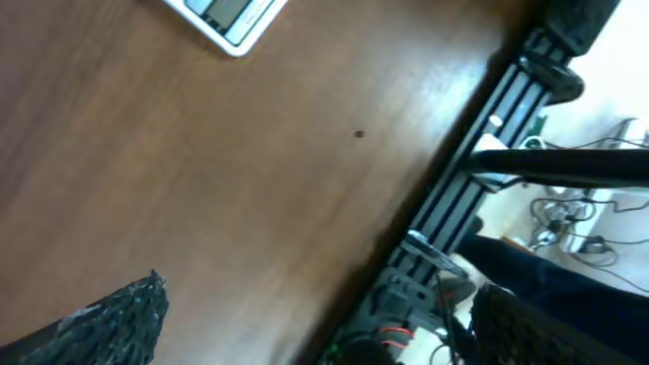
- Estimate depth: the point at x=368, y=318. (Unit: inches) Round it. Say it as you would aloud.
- thirteen inches
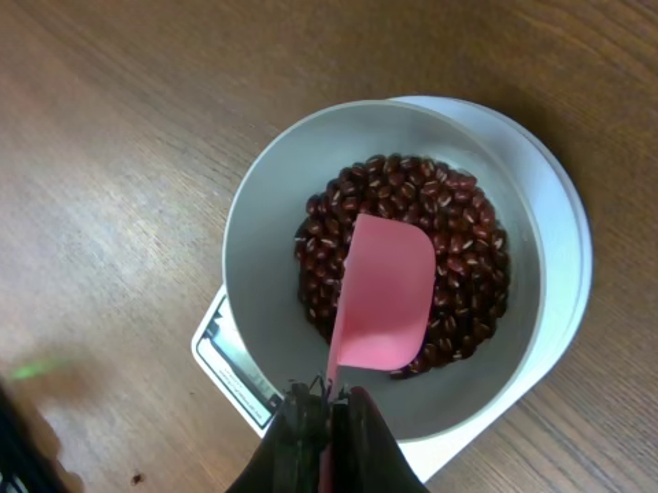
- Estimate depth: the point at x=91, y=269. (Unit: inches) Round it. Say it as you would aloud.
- fourteen inches
